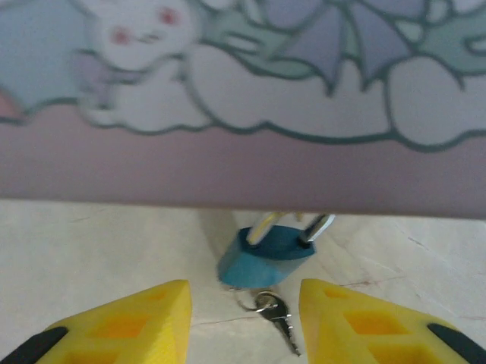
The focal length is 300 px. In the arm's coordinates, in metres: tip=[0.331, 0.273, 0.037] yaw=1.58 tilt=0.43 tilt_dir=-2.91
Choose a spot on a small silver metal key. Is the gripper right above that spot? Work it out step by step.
Small silver metal key: at (279, 322)
Spot straight below the gripper: (245, 289)
Offset right in the image ≈ 0.012 m
Offset up in the image ≈ -0.021 m
Image right, in the arm's axes = (cos(yaw), sin(yaw)) = (cos(1.58), sin(1.58)) = (-0.009, 1.000)
Image up, in the arm's axes = (-sin(yaw), cos(yaw)) = (-1.000, -0.009)
Move = offset right · image right + offset up · image up = 0.012 · (-0.009, 1.000) + (-0.021) · (-1.000, -0.009) = (0.021, 0.012) m
Target = tip + move = (0.331, 0.273) + (0.021, 0.012) = (0.352, 0.285) m
Distance to move = √(0.021² + 0.012²) = 0.024 m
Lined up (within 0.02 m)? 0.024 ≥ 0.02, so no
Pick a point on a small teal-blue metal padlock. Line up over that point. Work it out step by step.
Small teal-blue metal padlock: at (266, 259)
Spot straight below the gripper: (245, 289)
Offset right in the image ≈ 0.007 m
Offset up in the image ≈ 0.013 m
Image right, in the arm's axes = (cos(yaw), sin(yaw)) = (cos(1.58), sin(1.58)) = (-0.009, 1.000)
Image up, in the arm's axes = (-sin(yaw), cos(yaw)) = (-1.000, -0.009)
Move = offset right · image right + offset up · image up = 0.007 · (-0.009, 1.000) + 0.013 · (-1.000, -0.009) = (-0.013, 0.007) m
Target = tip + move = (0.331, 0.273) + (-0.013, 0.007) = (0.318, 0.280) m
Distance to move = √((-0.013)² + 0.007²) = 0.015 m
Lined up before moving (within 0.02 m)? 0.015 < 0.02, so yes
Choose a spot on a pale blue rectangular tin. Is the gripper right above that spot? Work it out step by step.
Pale blue rectangular tin: at (243, 114)
Spot straight below the gripper: (245, 289)
Offset right in the image ≈ 0.005 m
Offset up in the image ≈ 0.046 m
Image right, in the arm's axes = (cos(yaw), sin(yaw)) = (cos(1.58), sin(1.58)) = (-0.009, 1.000)
Image up, in the arm's axes = (-sin(yaw), cos(yaw)) = (-1.000, -0.009)
Move = offset right · image right + offset up · image up = 0.005 · (-0.009, 1.000) + 0.046 · (-1.000, -0.009) = (-0.046, 0.005) m
Target = tip + move = (0.331, 0.273) + (-0.046, 0.005) = (0.285, 0.278) m
Distance to move = √((-0.046)² + 0.005²) = 0.046 m
Lined up (within 0.02 m)? 0.046 ≥ 0.02, so no
